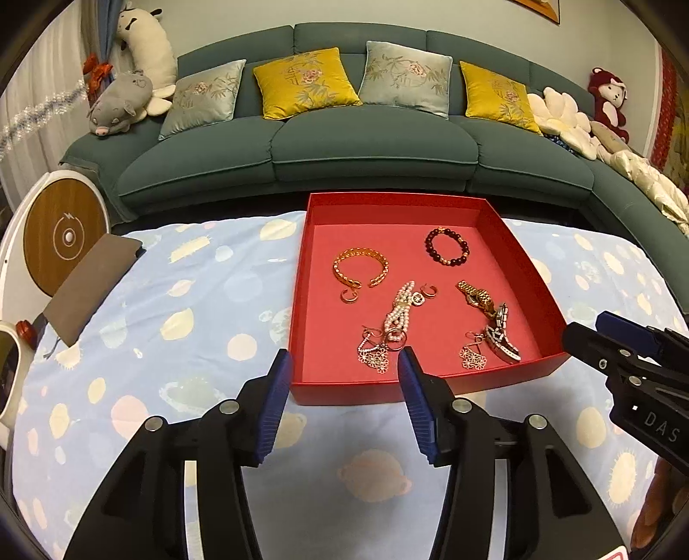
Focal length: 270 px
> Judging from the image, how far is the point at (444, 390) from the green sofa at (365, 146)? A rough figure will do.
The distance is about 83 cm.
> Report the depth value at the green sofa at (365, 146). A rough figure will do.
I'd say 75 cm.
> Could you check if the point at (198, 412) is closer to the camera than 9 cm?
nope
> Is distance camera to the point at (355, 308) smaller than 10 cm?
nope
> Say the depth of the point at (395, 209). A rough figure will do.
Around 34 cm.
